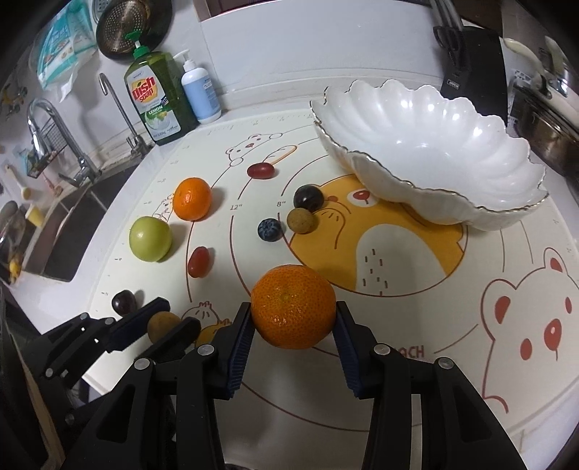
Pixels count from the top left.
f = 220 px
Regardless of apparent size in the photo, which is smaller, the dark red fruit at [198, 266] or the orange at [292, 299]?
the dark red fruit
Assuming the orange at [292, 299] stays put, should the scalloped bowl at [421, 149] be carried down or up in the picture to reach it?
down
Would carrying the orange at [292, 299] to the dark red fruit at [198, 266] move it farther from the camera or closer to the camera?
farther
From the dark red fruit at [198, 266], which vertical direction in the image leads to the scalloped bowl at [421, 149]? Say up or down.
up
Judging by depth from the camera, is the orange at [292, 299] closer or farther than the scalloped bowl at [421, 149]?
closer
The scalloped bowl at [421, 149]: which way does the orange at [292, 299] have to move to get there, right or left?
right
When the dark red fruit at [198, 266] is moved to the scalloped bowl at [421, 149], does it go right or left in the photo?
right
